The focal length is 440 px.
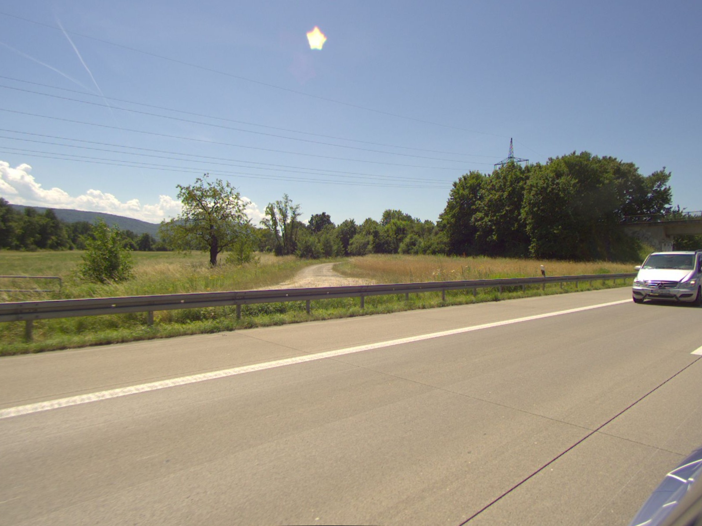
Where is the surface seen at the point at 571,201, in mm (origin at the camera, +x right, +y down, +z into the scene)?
(29442, -7971, 59826)

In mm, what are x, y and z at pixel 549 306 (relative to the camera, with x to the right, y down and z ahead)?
(6118, 1300, 13797)

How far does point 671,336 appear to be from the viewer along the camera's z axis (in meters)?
8.53

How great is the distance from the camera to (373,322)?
10090mm

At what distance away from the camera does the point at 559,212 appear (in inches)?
2382

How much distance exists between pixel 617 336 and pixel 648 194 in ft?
250

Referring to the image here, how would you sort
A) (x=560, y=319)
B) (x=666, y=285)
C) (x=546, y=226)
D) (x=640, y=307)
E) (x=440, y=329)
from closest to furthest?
(x=440, y=329), (x=560, y=319), (x=640, y=307), (x=666, y=285), (x=546, y=226)

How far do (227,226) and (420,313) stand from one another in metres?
35.3

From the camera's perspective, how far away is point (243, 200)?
44.8m

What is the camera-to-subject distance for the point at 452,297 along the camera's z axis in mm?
17452

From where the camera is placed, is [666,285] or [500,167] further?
[500,167]

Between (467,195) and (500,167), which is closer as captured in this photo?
(500,167)

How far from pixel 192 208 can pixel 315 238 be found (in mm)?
34924

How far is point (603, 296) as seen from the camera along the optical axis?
17.9 metres

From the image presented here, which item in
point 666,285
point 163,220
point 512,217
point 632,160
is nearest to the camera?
point 666,285

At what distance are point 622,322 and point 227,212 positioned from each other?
39.2 meters

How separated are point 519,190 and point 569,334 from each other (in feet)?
222

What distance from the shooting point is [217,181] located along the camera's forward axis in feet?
134

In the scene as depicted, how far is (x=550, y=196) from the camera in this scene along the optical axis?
199 feet

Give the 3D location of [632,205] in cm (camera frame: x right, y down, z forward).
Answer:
(4334, -859, 6933)

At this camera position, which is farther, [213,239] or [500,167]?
[500,167]

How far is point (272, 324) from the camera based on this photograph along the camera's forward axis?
9.68m

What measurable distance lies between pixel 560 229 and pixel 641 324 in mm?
52052
